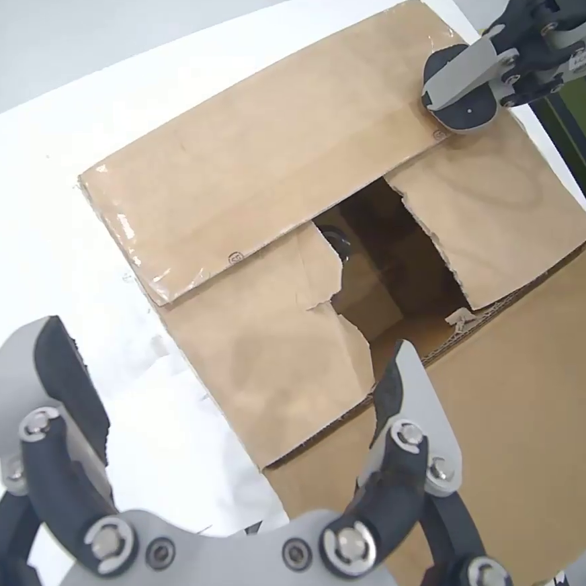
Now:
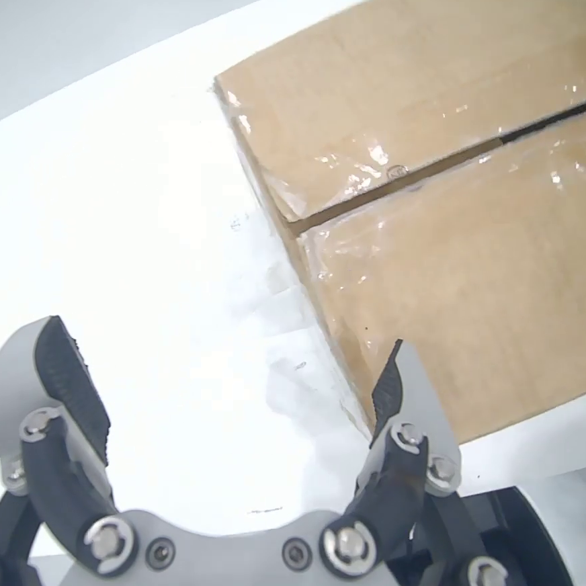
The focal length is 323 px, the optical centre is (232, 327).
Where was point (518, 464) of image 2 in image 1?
hidden
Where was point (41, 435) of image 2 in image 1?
on the gripper
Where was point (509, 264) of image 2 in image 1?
[323, 319]
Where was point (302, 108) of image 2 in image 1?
[157, 206]
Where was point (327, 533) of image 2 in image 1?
on the gripper
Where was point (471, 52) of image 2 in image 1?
[284, 151]
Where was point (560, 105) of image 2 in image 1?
[350, 190]
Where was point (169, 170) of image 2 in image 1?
[54, 229]
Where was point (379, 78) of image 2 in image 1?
[216, 177]
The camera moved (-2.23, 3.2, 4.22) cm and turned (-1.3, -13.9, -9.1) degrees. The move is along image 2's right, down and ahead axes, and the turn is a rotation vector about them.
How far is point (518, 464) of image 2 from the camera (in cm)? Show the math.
In image 1: hidden, so can't triangulate
Depth by eye ≈ 27.2 cm
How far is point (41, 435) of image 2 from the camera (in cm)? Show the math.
In image 1: it moves with the camera, so can't triangulate
Depth by eye ≈ 7.9 cm
